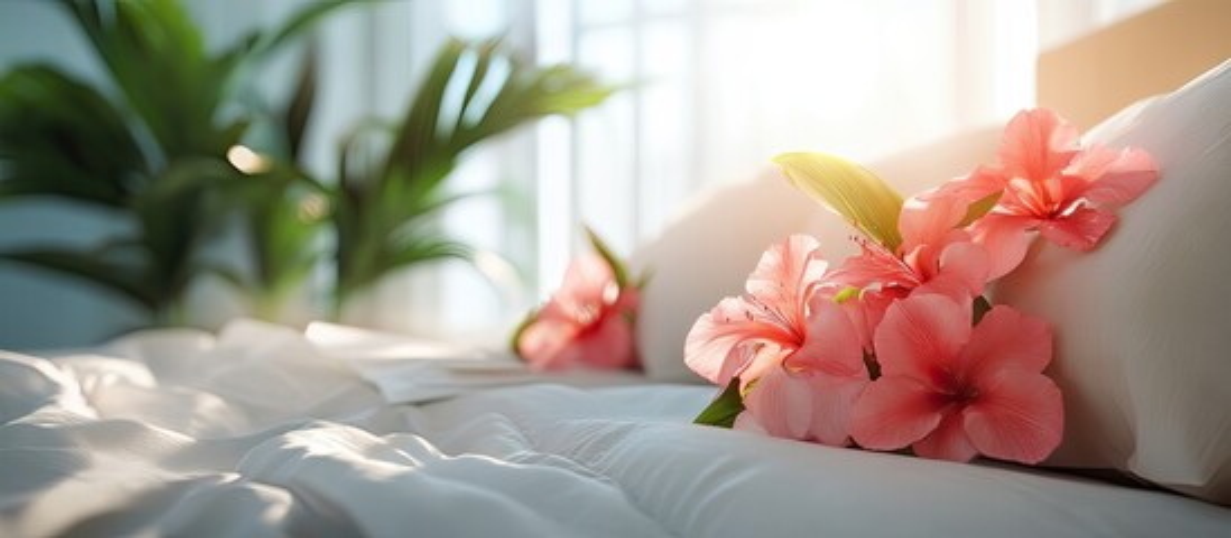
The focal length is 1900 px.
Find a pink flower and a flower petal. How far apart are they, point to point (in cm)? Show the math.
Pink flower: at (1050, 189), depth ≈ 108.0 cm
Flower petal: at (727, 339), depth ≈ 113.9 cm
Offset across the image ≈ 20.0 cm
Depth offset = 113.9 − 108.0 = 5.9 cm
Total distance = √(offset across the image² + depth offset²) = √(20.0² + 5.9²) = 20.9 cm
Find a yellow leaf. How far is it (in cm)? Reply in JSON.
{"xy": [848, 193], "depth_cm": 113.5}
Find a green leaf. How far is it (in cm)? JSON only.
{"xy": [433, 153], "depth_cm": 278.3}
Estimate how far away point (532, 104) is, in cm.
270.2
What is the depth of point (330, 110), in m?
3.46
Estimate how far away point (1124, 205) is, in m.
1.04
